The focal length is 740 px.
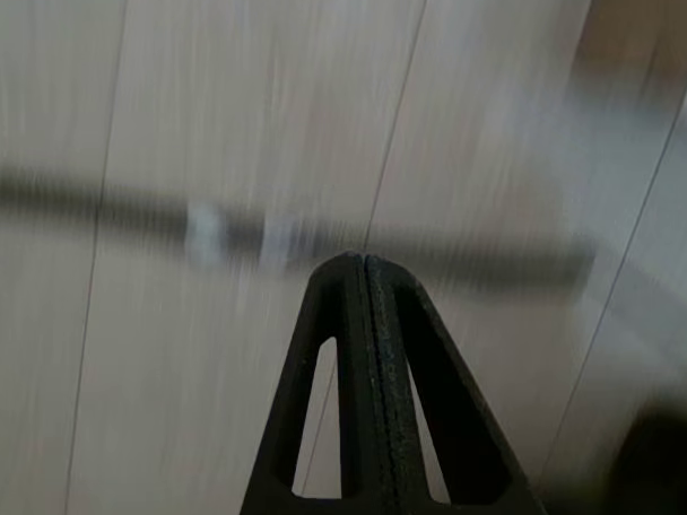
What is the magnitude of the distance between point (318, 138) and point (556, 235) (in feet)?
0.628

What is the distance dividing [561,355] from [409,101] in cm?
23.7

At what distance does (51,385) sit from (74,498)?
0.104 meters

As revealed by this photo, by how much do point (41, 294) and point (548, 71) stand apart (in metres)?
0.407

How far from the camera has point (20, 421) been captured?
0.582m

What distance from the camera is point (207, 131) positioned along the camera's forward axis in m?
0.533

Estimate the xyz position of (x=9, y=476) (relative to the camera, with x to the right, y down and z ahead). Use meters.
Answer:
(-0.281, 0.183, 0.588)

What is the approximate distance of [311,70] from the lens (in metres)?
0.528

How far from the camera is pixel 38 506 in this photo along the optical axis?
0.597m

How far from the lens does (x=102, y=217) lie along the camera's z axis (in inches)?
21.40

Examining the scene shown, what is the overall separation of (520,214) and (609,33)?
13.3cm

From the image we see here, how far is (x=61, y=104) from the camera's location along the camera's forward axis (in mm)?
523

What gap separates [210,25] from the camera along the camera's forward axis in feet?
1.684

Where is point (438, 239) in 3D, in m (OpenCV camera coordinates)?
(0.070, -0.012, 0.561)

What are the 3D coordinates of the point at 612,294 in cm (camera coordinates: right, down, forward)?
(20.9, 3.0, 58.5)

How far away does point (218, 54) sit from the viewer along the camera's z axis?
520 mm

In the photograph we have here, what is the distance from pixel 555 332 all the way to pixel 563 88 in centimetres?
18.8

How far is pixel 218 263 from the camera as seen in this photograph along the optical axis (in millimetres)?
556
